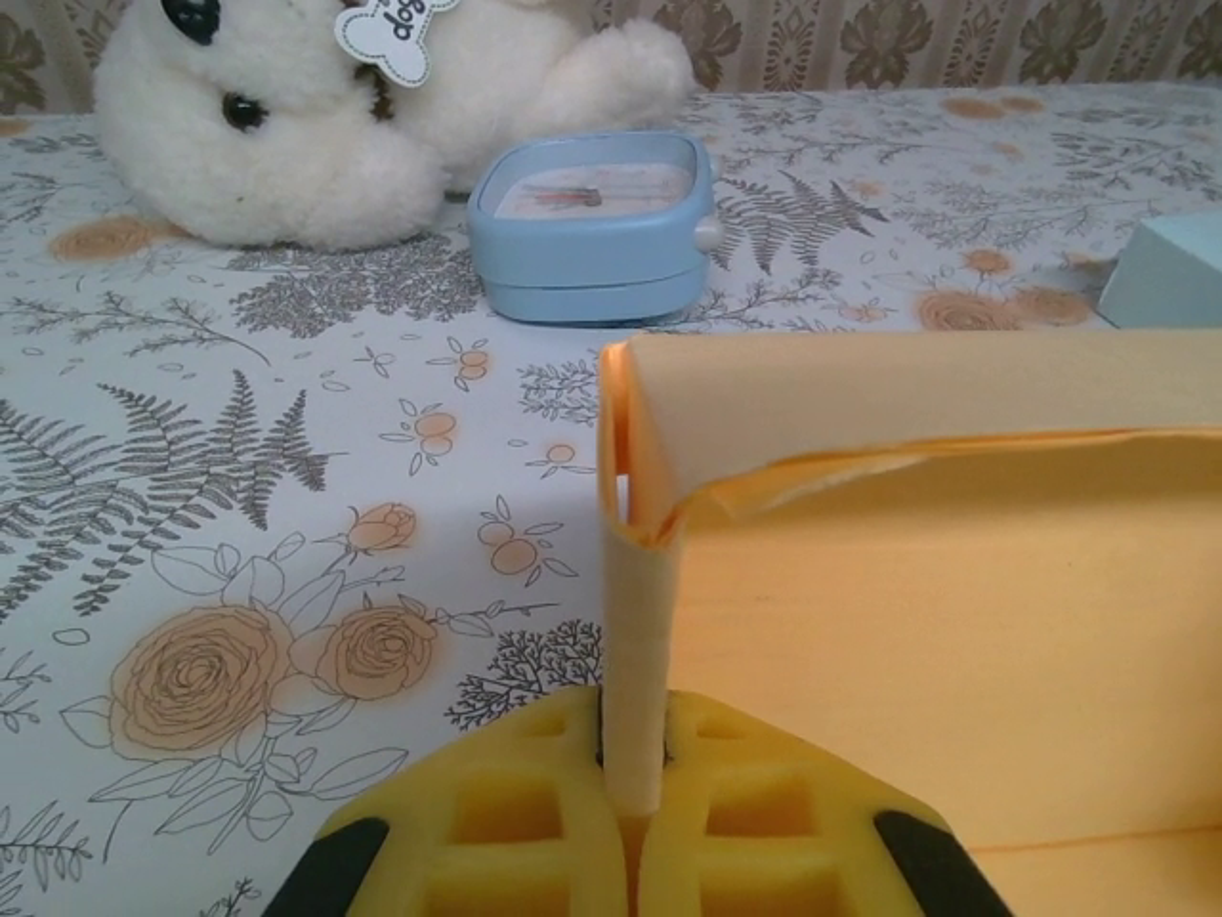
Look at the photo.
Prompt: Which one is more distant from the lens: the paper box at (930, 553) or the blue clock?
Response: blue clock

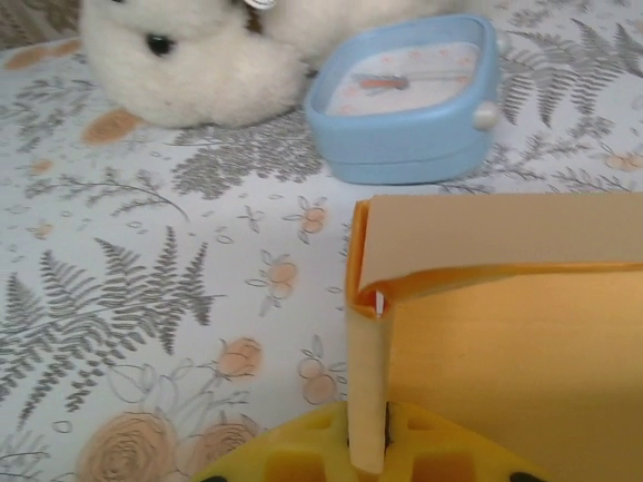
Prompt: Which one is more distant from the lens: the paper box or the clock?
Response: clock

